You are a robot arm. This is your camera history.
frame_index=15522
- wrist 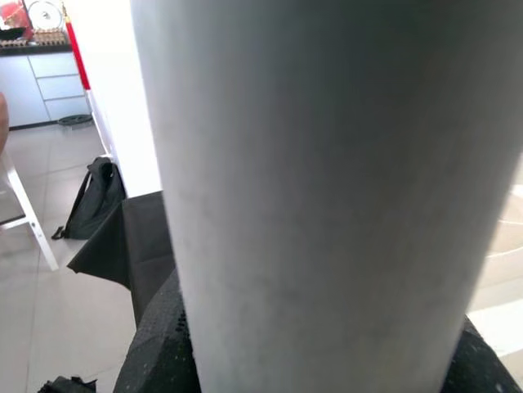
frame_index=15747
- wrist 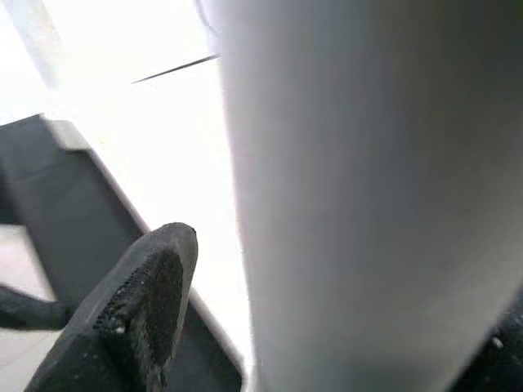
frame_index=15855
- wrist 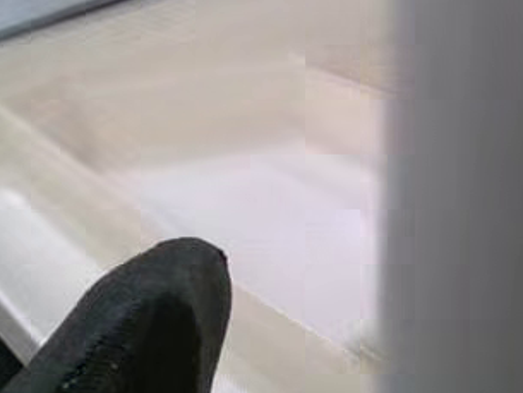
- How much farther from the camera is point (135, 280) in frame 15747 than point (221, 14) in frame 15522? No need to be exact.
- 3 cm
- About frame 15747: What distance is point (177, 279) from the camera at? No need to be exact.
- about 8 cm
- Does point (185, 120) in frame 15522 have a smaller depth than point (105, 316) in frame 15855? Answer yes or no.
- yes
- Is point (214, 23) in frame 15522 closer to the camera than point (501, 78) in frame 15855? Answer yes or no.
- yes
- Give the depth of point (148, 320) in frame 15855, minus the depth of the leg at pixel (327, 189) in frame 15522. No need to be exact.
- 3 cm
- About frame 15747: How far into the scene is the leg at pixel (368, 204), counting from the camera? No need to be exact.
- about 5 cm
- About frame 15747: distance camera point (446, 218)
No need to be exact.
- about 5 cm
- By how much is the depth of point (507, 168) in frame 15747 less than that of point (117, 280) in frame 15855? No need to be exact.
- 4 cm
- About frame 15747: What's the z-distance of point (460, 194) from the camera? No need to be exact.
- about 5 cm
